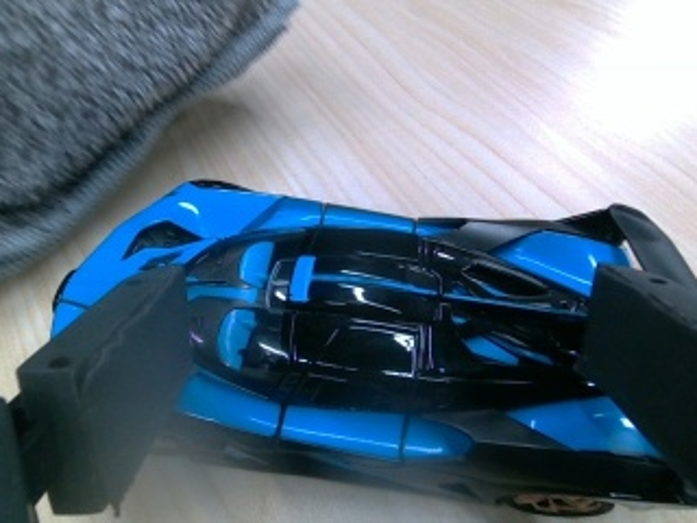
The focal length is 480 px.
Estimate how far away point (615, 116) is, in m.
0.197
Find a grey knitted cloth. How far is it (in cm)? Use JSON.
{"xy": [83, 70], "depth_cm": 11.9}
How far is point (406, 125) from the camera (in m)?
0.187
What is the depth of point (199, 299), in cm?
10.8
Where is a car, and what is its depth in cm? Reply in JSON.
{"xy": [386, 327], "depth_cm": 9.8}
